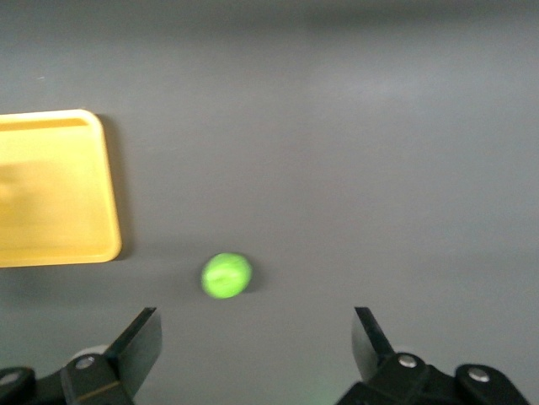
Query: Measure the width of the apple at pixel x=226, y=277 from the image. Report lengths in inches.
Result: Roughly 3.4 in.
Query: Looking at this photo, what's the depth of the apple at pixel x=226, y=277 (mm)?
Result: Roughly 541 mm.
